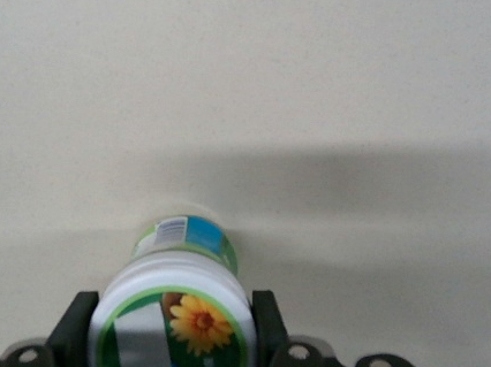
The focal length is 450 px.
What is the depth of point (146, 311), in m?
0.13
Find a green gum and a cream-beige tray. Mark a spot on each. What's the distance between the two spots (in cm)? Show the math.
Green gum: at (171, 344), depth ≈ 13.0 cm
Cream-beige tray: at (178, 51), depth ≈ 20.4 cm
Offset across the image ≈ 10.4 cm
Depth offset = 20.4 − 13.0 = 7.4 cm
Total distance = √(offset across the image² + depth offset²) = √(10.4² + 7.4²) = 12.8 cm
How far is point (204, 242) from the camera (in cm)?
17.9
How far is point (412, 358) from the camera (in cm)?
22.1
